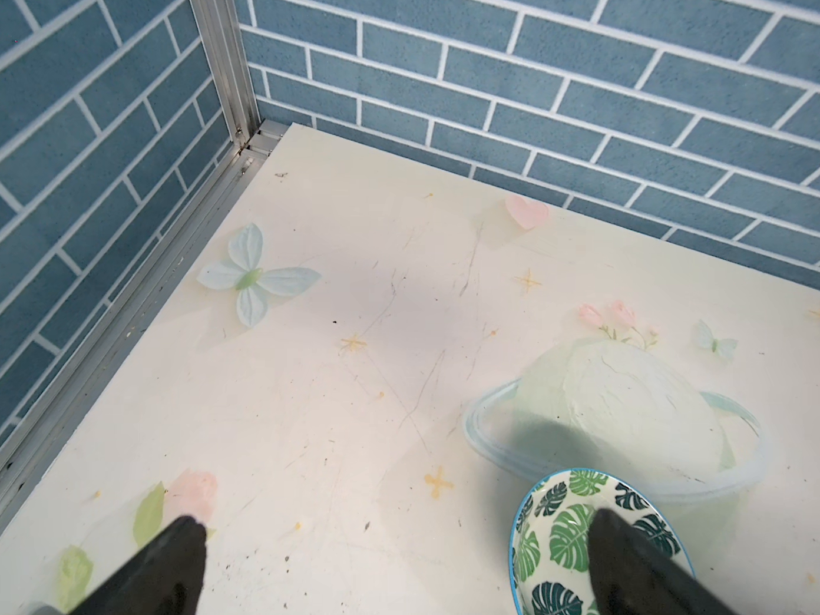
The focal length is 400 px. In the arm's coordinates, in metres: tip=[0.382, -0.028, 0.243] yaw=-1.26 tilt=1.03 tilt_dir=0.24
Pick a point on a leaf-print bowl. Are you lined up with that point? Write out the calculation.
Leaf-print bowl: pixel (554, 594)
Where the gripper would land if it went straight down: (359, 537)
Error right in the picture ~ 0.137 m
Error up in the picture ~ -0.032 m
Picture right, in the arm's axes = (cos(yaw), sin(yaw)) = (cos(-1.26), sin(-1.26)) = (0.306, -0.952)
Picture up, in the arm's axes = (-sin(yaw), cos(yaw)) = (0.952, 0.306)
Move = error right * picture right + error up * picture up = 0.137 * (0.306, -0.952) + (-0.032) * (0.952, 0.306) = (0.011, -0.140) m
Target = tip + move = (0.382, -0.028) + (0.011, -0.140) = (0.393, -0.168) m
Length of the move = sqrt(0.011**2 + (-0.140)**2) = 0.140 m
Lined up (within 0.02 m)? 0.140 >= 0.02, so no
